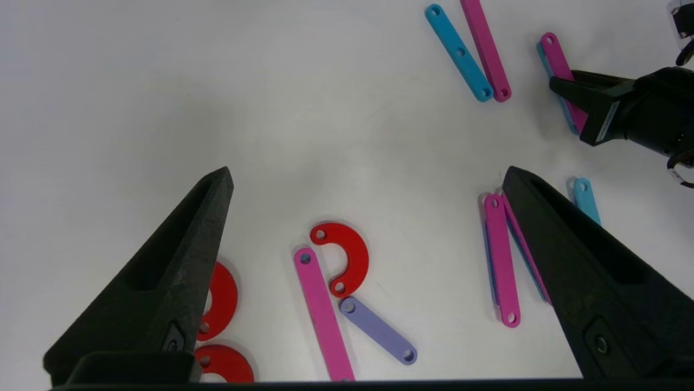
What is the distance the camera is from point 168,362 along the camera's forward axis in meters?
0.06

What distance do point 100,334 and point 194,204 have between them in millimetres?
45

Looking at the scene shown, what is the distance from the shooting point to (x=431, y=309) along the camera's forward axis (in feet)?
1.10

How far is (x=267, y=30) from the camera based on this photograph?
0.35 meters

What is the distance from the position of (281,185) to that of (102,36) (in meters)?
0.21

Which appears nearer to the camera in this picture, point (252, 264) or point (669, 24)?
point (252, 264)

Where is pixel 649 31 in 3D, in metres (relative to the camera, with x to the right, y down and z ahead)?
(0.390, -0.205, 0.442)

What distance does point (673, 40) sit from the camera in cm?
44.7

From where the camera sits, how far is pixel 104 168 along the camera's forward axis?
30.0cm

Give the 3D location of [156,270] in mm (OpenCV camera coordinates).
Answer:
(-45, 19, 83)

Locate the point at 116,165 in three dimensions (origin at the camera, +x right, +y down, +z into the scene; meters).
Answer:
(-0.197, -0.024, 0.302)

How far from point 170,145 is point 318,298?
0.622 ft

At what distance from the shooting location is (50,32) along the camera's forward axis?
309mm

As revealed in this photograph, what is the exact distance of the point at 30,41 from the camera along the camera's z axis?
11.99 inches

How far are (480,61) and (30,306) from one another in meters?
0.48

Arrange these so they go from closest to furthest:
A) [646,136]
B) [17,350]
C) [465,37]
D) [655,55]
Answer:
[17,350]
[646,136]
[465,37]
[655,55]

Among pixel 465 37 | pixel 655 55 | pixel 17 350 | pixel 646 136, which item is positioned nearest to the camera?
pixel 17 350

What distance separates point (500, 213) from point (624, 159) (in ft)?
0.61

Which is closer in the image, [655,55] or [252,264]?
[252,264]

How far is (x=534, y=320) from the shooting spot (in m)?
0.35

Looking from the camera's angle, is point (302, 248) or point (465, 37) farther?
point (465, 37)

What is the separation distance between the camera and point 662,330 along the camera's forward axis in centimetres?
6.8

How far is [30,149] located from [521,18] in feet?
1.69
